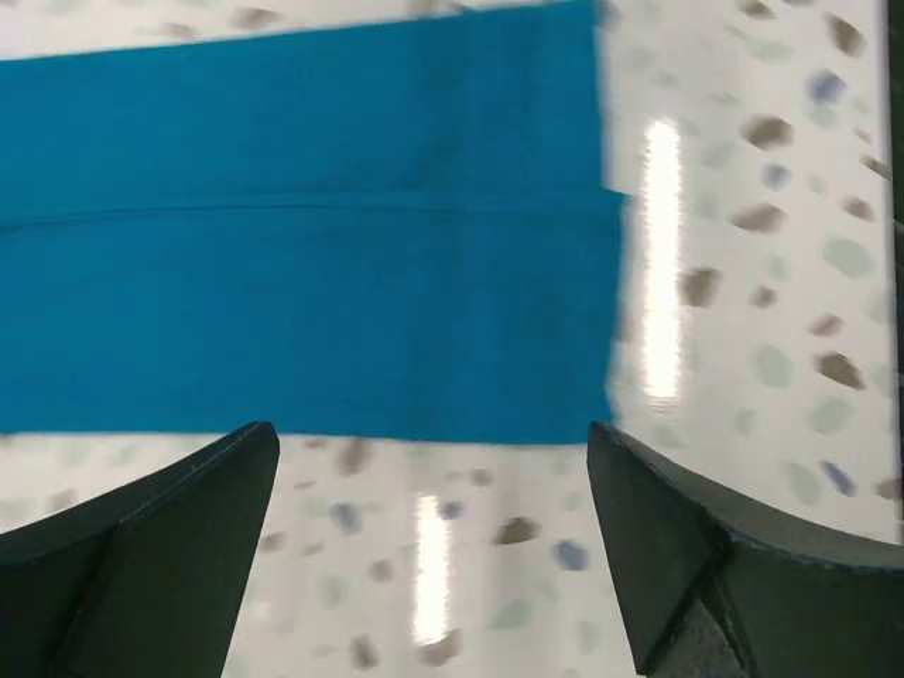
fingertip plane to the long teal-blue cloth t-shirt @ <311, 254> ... 5.2 inches
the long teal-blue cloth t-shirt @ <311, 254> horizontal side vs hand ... Left
